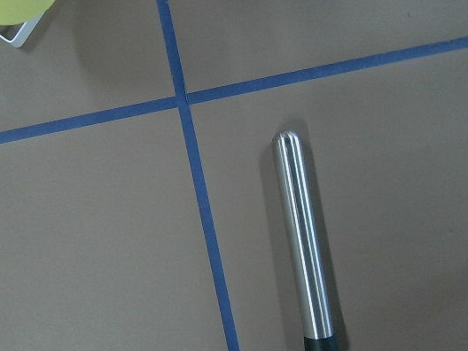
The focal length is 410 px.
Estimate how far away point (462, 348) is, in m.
0.362
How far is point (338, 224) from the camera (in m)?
0.358
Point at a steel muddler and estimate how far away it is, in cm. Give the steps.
Pixel: (307, 254)
Edge pixels: (292, 258), (322, 254)
Span in the image = sqrt((322 - 292)**2 + (258 - 254)**2) = 30 px
Actual span ~ 2.5 cm
Depth = focal length * actual span / span in the image = 410 * 2.5 / 30 = 34.2 cm
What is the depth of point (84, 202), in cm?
35.6
